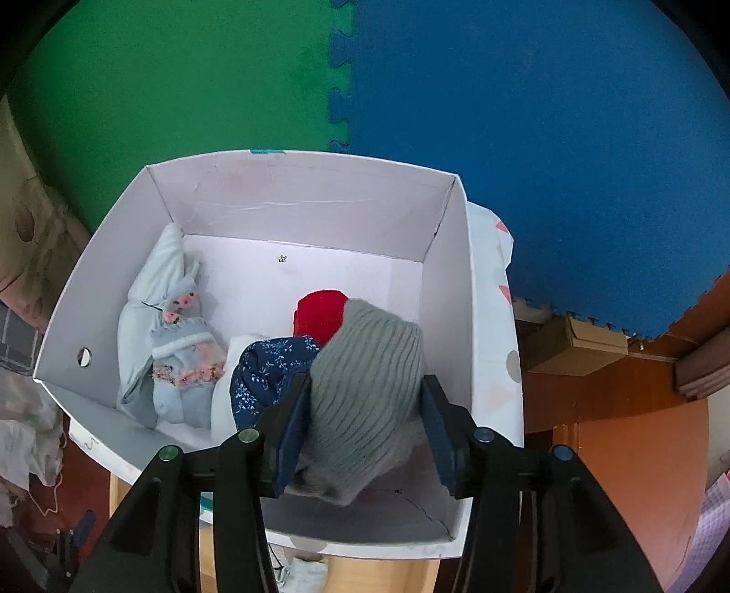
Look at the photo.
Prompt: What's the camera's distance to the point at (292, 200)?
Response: approximately 23.5 centimetres

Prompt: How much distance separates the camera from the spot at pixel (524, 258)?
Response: approximately 42.4 centimetres

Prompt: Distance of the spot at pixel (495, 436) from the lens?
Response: approximately 7.1 centimetres

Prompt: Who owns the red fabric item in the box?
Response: I can't tell from the photo who owns it.

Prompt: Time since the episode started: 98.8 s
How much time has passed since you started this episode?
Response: 98.8 s have passed since the episode started.

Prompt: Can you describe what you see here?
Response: Two dark gripper fingers are around a grey ribbed fabric bundle in an open white box that also holds red, navy patterned and pale fabric items, with green and blue foam mats behind it.

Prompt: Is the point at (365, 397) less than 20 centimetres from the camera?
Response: yes

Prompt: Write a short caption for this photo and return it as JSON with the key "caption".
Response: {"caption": "A gripper holding a grey ribbed knit item over a white box of folded fabrics"}

